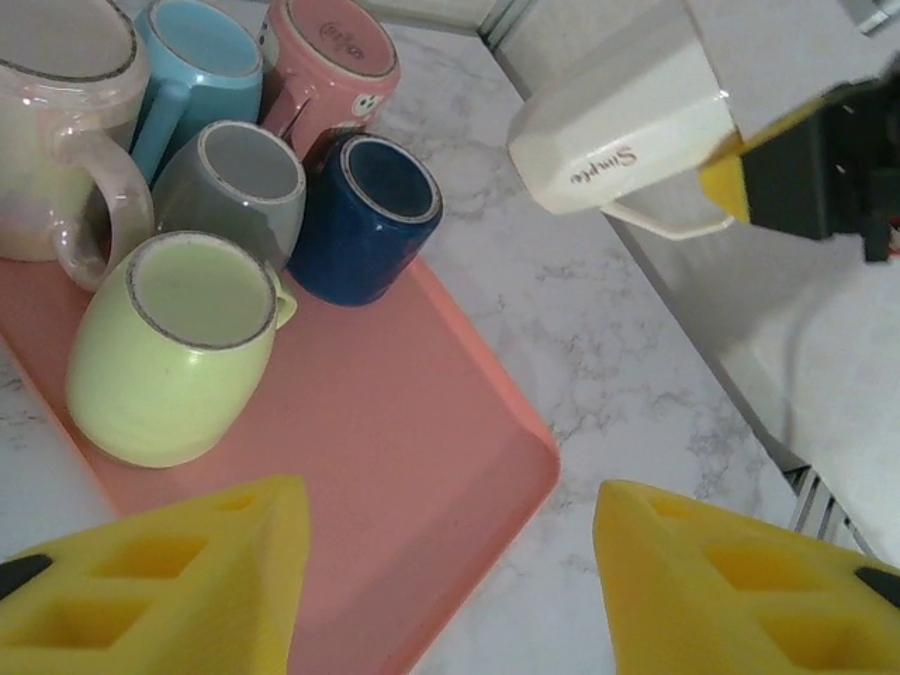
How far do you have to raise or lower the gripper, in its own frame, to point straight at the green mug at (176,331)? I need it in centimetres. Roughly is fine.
In the gripper frame, the vertical correction needed to align with the green mug at (176,331) is 3 cm down.
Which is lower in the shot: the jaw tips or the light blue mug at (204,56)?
The jaw tips are lower in the shot.
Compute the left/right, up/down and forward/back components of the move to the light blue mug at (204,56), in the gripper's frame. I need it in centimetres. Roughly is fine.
You'd move 13 cm left, 6 cm up and 24 cm forward.
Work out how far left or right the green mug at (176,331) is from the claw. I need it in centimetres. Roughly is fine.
Something like 10 cm left.
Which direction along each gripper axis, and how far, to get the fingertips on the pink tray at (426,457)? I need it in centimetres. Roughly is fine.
The TCP reaches the pink tray at (426,457) after a tool-frame translation of 2 cm left, 18 cm down and 21 cm forward.
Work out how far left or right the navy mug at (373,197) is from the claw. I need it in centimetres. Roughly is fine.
Something like 5 cm left.
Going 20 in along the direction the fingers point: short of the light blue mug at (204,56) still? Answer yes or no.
No.
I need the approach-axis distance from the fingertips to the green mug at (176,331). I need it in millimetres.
108 mm forward.
